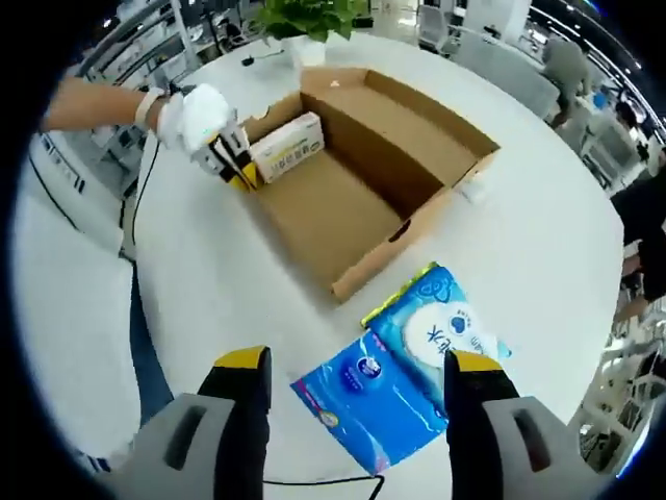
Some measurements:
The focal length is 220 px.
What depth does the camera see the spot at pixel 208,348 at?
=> about 21.5 centimetres
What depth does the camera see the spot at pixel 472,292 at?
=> about 22.3 centimetres
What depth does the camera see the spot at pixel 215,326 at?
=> about 22.3 centimetres
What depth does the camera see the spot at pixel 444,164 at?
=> about 22.1 centimetres
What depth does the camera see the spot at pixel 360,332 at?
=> about 21.8 centimetres
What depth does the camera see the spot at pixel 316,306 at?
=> about 22.8 centimetres
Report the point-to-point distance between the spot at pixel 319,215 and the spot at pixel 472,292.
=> about 20.3 centimetres
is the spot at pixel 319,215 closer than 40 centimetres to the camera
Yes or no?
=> yes
